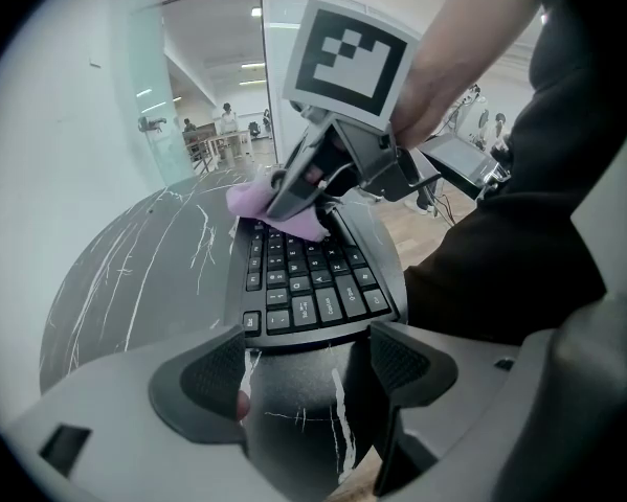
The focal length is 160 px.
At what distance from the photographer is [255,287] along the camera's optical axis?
0.124 metres

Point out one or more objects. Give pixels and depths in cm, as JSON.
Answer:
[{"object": "cloth", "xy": [260, 203], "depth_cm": 15.2}, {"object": "keyboard", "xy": [307, 290], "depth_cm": 12.4}]

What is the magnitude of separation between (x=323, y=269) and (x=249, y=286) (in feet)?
0.216

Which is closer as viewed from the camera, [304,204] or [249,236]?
[304,204]

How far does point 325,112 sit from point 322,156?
0.104ft

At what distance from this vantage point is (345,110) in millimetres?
71

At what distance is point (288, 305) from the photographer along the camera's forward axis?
0.376 feet

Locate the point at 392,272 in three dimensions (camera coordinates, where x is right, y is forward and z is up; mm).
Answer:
(76, 143, -21)

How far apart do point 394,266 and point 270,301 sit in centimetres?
12.2

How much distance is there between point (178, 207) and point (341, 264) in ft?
1.276

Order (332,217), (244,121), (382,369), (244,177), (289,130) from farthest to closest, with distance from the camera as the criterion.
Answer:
(244,121), (289,130), (244,177), (332,217), (382,369)

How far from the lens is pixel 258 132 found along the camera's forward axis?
3523 millimetres

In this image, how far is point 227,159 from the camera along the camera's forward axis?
358.5 cm

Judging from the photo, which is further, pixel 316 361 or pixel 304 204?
pixel 304 204

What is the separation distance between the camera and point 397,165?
0.114 metres

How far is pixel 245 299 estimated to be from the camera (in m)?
0.117

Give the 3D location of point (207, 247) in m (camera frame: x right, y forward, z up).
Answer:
(-0.146, 0.194, 0.005)

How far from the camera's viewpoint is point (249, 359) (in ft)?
0.335
